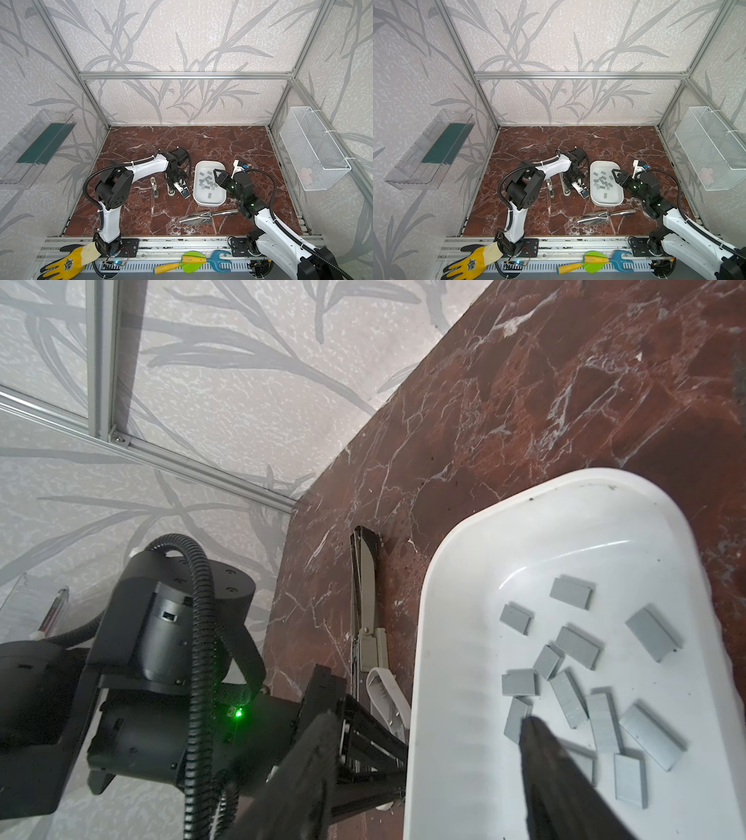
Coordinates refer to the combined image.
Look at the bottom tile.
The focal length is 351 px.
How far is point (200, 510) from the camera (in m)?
0.80
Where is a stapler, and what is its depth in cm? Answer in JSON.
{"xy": [365, 594], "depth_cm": 41.3}
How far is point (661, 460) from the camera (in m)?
0.21
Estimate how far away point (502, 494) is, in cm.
31.3
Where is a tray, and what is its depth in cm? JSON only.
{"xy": [454, 648], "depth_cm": 24.7}
